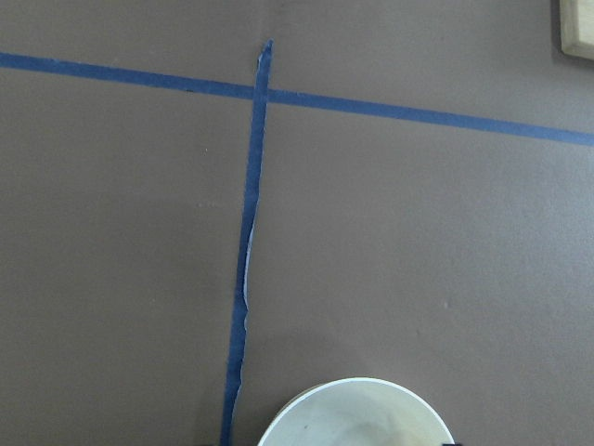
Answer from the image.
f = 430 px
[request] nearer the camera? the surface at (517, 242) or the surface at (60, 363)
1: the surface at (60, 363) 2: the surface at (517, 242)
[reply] 1
